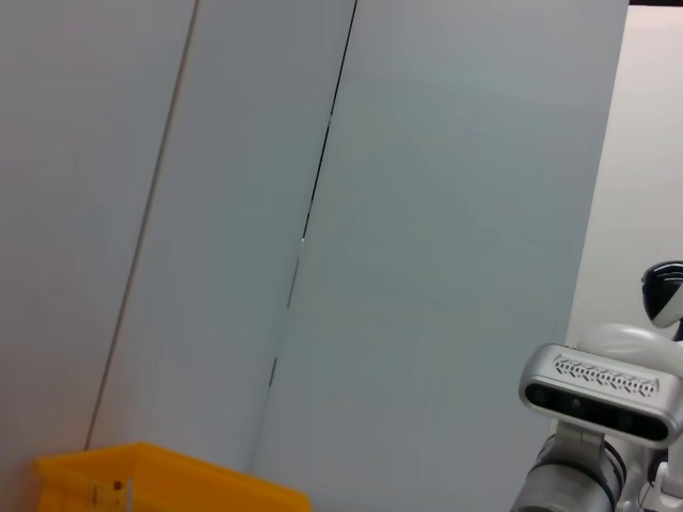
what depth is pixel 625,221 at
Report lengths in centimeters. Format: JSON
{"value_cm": 279.4}

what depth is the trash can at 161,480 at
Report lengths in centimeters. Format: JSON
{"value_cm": 62.6}

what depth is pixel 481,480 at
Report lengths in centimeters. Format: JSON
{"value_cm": 89.6}

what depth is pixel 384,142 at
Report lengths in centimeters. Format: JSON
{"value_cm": 100.9}

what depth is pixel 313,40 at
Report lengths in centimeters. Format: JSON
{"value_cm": 92.1}

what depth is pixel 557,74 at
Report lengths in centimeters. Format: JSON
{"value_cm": 95.7}

